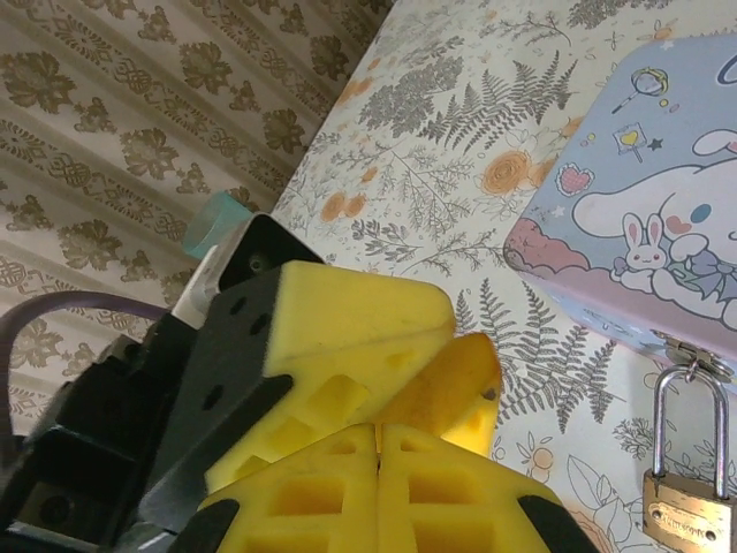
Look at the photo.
Length of the straight line joining pixel (x=147, y=243) and pixel (x=116, y=499)?
(a) 0.93 m
(b) 1.52 m
(c) 0.57 m
(d) 2.48 m

c

How much distance separates the camera from pixel (x=540, y=345)?
(a) 0.26 m
(b) 0.12 m
(c) 0.57 m

a

Which one is farther, camera-wise: pixel (x=147, y=243) or pixel (x=116, y=499)?
(a) pixel (x=116, y=499)
(b) pixel (x=147, y=243)

b

How far does pixel (x=386, y=166) lie from the point of view of this shot?
(a) 0.22 m
(b) 0.47 m
(c) 0.05 m
(d) 0.11 m

b

Find the real distance, not the image one, between pixel (x=386, y=166) and pixel (x=370, y=66).
(a) 1.45 m
(b) 0.23 m
(c) 0.78 m
(d) 0.43 m

b

Of pixel (x=168, y=433) and pixel (x=370, y=66), which has the smaller depth?
(a) pixel (x=168, y=433)
(b) pixel (x=370, y=66)

a

